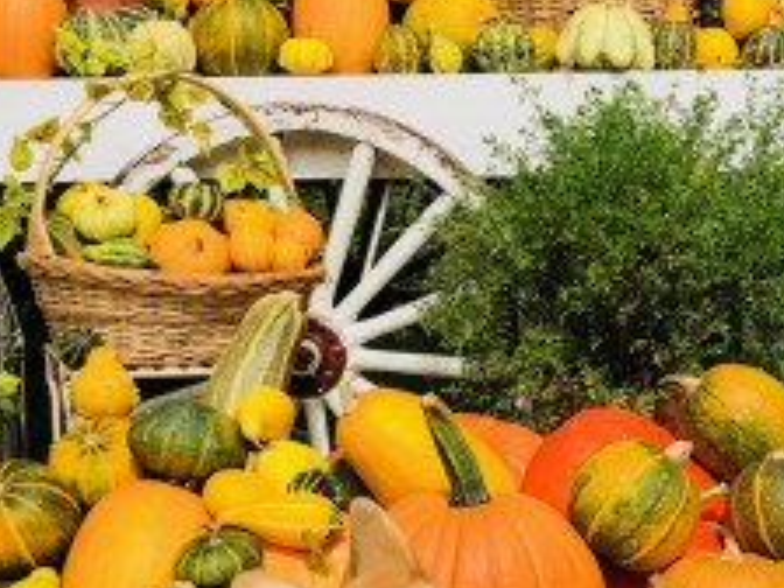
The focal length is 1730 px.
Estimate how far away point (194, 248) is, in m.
4.141
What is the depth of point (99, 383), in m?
3.848
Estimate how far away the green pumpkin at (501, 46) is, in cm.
475.4
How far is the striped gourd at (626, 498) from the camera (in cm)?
340.6
